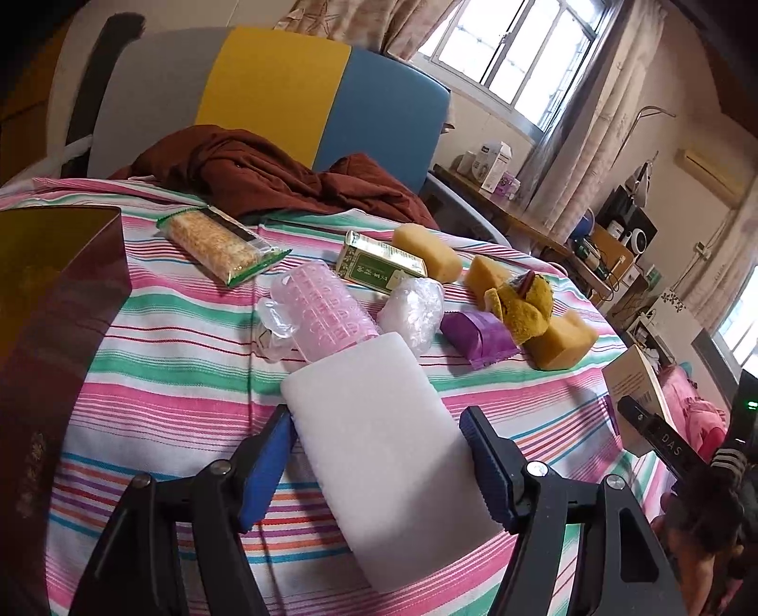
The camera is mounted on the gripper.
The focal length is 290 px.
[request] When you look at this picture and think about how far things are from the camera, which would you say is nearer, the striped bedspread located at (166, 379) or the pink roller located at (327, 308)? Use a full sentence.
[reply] Looking at the striped bedspread located at (166, 379) and the pink roller located at (327, 308), the camera sits closer to the striped bedspread.
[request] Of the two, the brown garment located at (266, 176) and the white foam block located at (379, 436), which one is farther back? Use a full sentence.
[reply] Between the brown garment located at (266, 176) and the white foam block located at (379, 436), the more distant from the lens is the brown garment.
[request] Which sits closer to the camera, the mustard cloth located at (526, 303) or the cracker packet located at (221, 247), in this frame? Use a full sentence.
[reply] Out of the mustard cloth located at (526, 303) and the cracker packet located at (221, 247), closest to the camera is the cracker packet.
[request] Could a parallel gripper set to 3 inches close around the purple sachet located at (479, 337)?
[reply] yes
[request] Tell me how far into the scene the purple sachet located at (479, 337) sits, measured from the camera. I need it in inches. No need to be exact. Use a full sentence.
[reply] The scene depth at the purple sachet located at (479, 337) is 8 inches.
